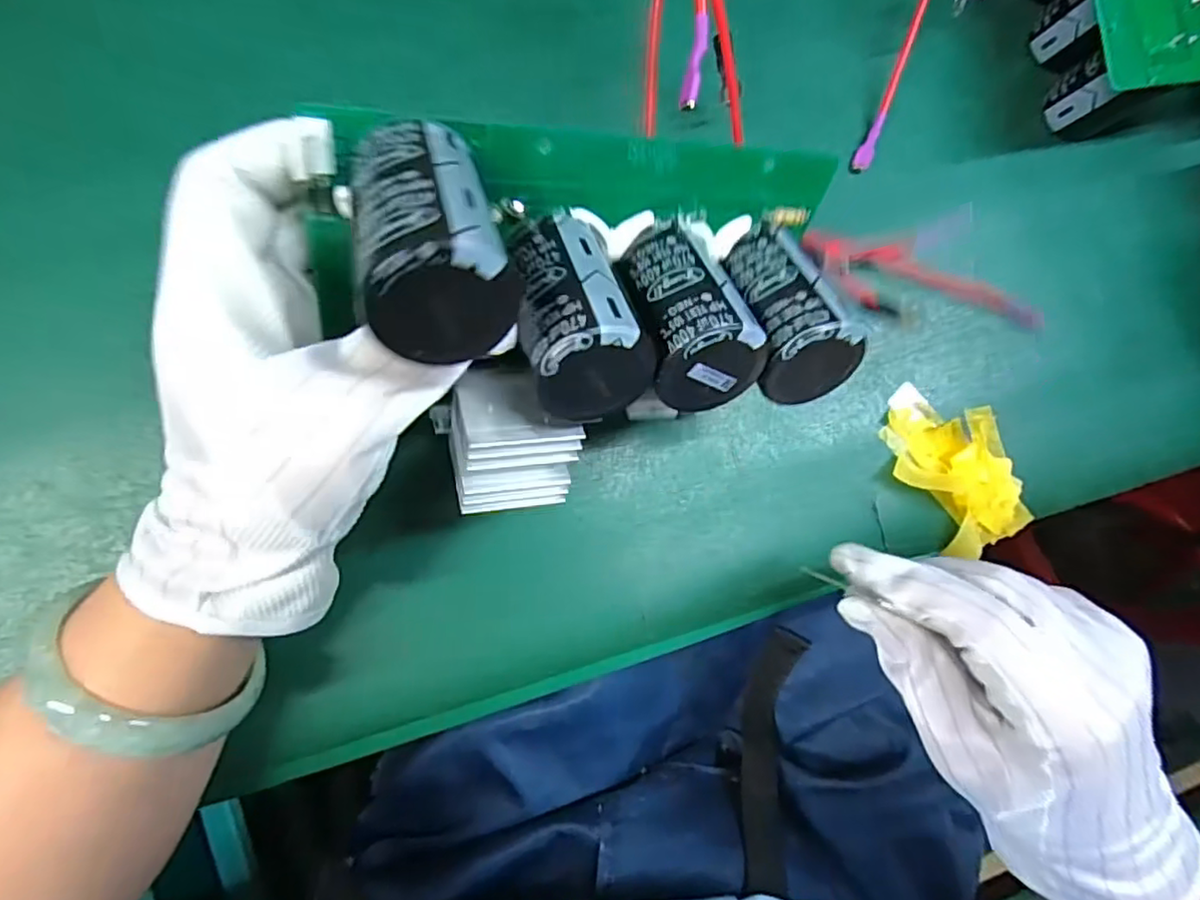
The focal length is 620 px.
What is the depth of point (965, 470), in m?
0.290
